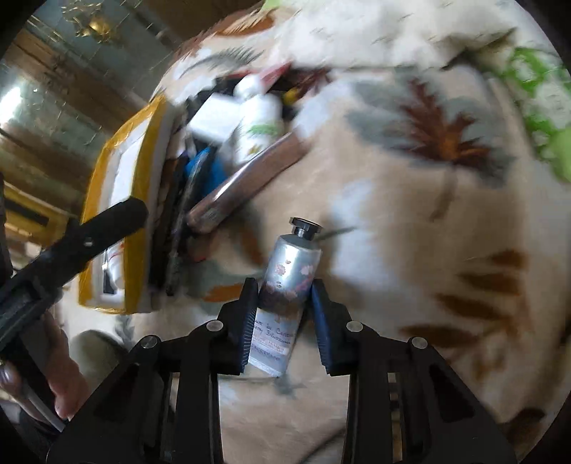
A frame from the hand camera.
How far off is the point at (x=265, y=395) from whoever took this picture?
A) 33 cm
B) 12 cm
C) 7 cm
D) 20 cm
B) 12 cm
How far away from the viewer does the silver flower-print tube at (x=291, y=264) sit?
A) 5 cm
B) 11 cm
B) 11 cm
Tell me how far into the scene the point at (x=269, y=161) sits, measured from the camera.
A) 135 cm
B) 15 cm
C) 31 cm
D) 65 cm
B) 15 cm
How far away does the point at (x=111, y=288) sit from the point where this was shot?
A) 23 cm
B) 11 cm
A) 23 cm
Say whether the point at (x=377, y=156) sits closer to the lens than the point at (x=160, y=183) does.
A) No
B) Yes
B) Yes
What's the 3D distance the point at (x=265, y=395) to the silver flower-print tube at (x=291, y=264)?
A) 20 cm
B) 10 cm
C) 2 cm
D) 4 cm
B) 10 cm
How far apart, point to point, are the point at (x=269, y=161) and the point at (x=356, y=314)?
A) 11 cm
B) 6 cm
A) 11 cm
